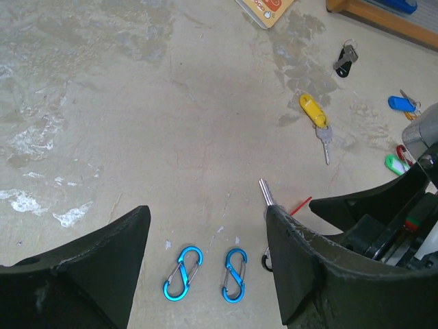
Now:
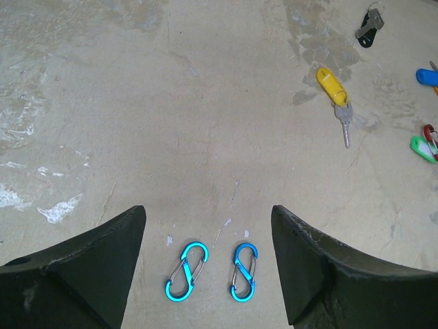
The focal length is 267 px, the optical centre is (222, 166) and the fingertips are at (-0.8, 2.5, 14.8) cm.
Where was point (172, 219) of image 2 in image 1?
[171, 226]
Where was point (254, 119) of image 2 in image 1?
[244, 138]
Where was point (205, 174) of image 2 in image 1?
[201, 186]
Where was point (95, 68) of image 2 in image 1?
[107, 93]
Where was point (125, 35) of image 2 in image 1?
[133, 66]
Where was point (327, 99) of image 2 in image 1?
[309, 121]
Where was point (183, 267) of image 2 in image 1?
[179, 269]
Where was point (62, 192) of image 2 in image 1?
[75, 200]
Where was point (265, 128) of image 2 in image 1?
[254, 146]
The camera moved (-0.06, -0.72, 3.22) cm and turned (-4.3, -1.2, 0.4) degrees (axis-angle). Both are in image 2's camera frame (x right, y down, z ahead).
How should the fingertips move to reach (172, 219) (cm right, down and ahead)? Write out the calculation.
Match in image 1: (171, 226)
Lens distortion: small
Without the rotation = (171, 226) rotated by (4.3, 1.2, -0.4) degrees = (178, 205)
Disparity in y = 205 - 219 = -14 px
Pixels from centre = 205 - 166 = 39 px
Depth = (focal length * move down - pixels from centre * move ahead) / disparity = (267 * (-0.72) - 39 * 3.22) / (-14) = (-192.24 - 125.58) / (-14) = -317.82 / (-14) = 22.7 cm
Right of the camera = (x - centre x) * depth / focal length = (172 - 222) * 22.7 / 267 = -4.3 cm
Down from the camera = (y - centre y) * depth / focal length = (219 - 166) * 22.7 / 267 = 4.5 cm
Offset = (right, down, depth) - fingertips = (-4.3, 4.5, 22.7) - (-0.8, 2.5, 14.8) = (-3.5, 2.0, 7.9) cm
If I closed now, would that point be between the fingertips? no
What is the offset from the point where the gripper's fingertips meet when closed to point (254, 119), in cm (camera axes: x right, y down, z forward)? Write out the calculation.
Match in image 1: (244, 138)
Lens distortion: small
Without the rotation = (244, 138) rotated by (4.3, 1.2, -0.4) degrees = (250, 117)
Disparity in x = 250 - 254 = -4 px, too small to triangulate
Estimated depth ≈ 26.1 cm
Right of the camera = (x - centre x) * depth / focal length = (254 - 222) * 26.1 / 267 = 3.1 cm
Down from the camera = (y - centre y) * depth / focal length = (119 - 166) * 26.1 / 267 = -4.6 cm
Offset = (right, down, depth) - fingertips = (3.1, -4.6, 26.1) - (-0.8, 2.5, 14.8) = (3.9, -7.1, 11.3) cm
If I closed now, would that point be between the fingertips? no
